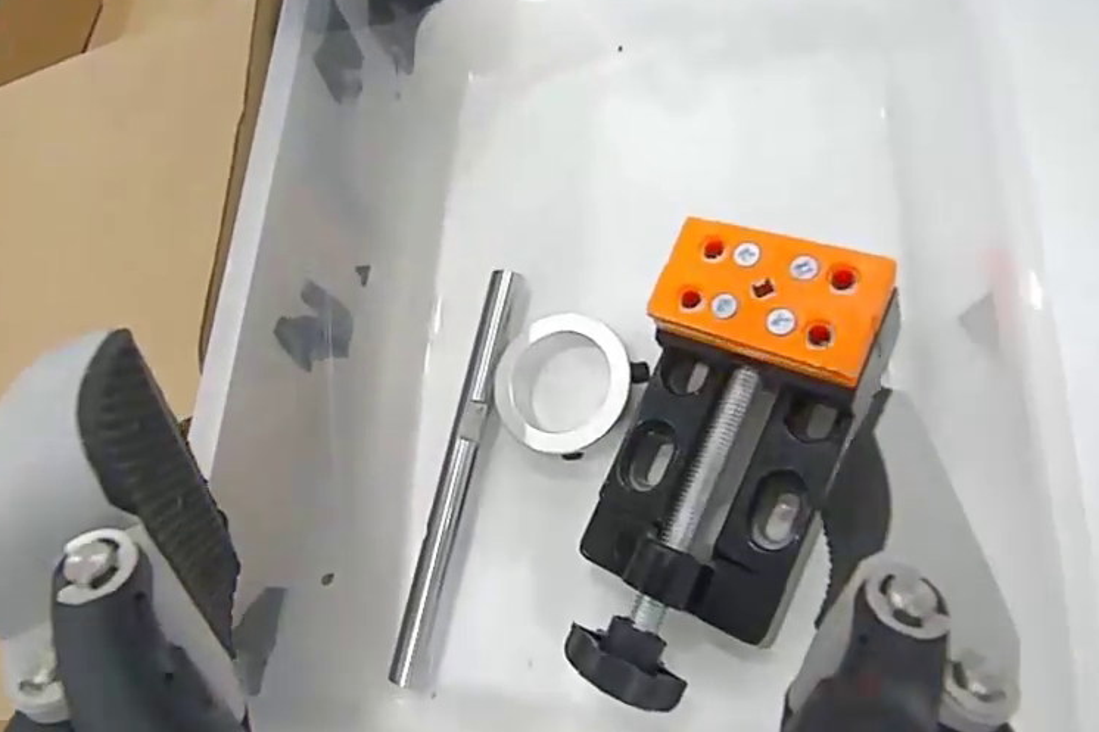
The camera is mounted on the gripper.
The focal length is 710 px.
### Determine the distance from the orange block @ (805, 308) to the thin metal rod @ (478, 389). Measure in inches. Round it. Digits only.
5

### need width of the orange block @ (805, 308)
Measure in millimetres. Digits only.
36

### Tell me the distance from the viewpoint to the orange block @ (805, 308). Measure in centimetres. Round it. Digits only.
19

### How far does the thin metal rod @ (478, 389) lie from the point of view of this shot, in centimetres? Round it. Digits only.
26

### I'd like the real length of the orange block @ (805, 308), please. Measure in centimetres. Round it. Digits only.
6

